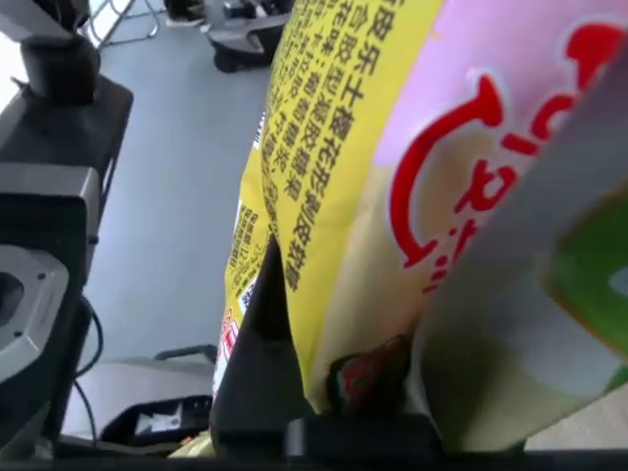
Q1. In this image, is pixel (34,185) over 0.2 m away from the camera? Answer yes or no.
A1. Yes

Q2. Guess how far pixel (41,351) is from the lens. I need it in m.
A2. Roughly 0.358 m from the viewpoint.

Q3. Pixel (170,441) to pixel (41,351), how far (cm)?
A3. About 62.8 cm apart.

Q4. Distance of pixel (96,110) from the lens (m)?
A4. Maybe 0.567 m.

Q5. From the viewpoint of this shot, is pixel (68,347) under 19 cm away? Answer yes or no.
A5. No

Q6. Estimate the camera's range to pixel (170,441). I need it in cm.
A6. Approximately 88.6 cm.

